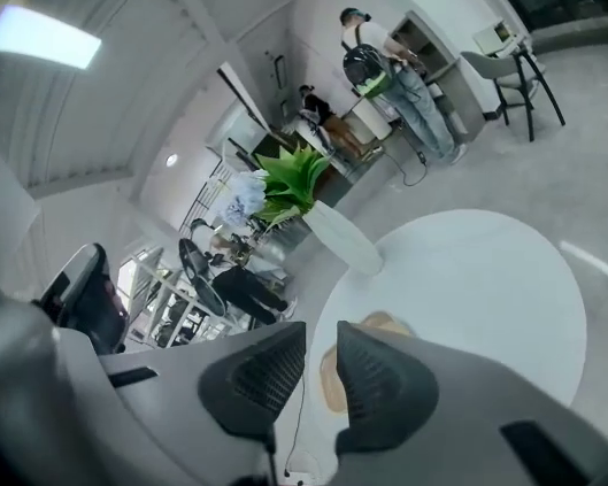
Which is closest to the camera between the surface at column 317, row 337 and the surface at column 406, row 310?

the surface at column 406, row 310

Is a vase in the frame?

yes

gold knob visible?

no

